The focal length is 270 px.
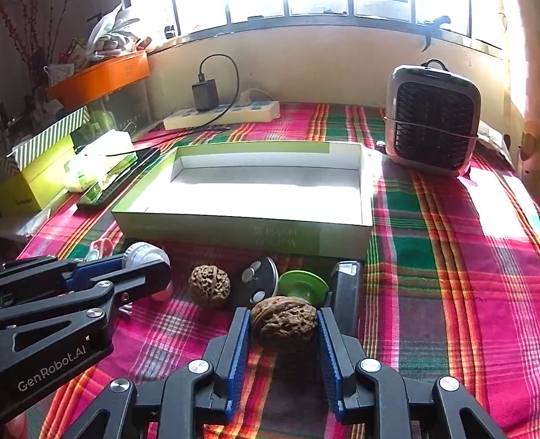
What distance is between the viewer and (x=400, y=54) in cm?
44.3

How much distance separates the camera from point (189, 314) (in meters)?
0.178

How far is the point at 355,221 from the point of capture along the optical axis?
23.4 cm

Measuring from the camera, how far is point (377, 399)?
5.5 centimetres

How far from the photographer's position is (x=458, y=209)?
23.7 cm

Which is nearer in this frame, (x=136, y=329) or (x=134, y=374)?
(x=134, y=374)

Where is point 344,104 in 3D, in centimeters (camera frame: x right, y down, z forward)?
(16.9, -27.1, 55.7)

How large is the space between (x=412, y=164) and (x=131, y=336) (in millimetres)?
349

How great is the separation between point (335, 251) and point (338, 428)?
129 millimetres

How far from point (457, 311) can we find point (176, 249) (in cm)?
24.1

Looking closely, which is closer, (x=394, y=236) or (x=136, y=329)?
(x=136, y=329)

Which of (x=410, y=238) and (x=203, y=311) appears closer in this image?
(x=203, y=311)

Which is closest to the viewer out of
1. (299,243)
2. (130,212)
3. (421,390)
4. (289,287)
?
(421,390)

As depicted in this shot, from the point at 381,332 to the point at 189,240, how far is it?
0.574ft

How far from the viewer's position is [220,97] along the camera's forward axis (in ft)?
2.016

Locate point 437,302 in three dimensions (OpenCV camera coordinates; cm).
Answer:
(12.2, 5.8, 15.8)

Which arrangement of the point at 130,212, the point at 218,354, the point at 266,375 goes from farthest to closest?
the point at 130,212 → the point at 266,375 → the point at 218,354

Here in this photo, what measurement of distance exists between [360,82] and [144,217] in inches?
20.68

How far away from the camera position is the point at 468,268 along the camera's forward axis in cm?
17.5

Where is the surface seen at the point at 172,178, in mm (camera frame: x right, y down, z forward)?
(-130, -57, 335)

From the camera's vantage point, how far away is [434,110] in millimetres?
240

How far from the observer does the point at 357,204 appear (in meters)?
0.253

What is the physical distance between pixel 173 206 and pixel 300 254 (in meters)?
0.161
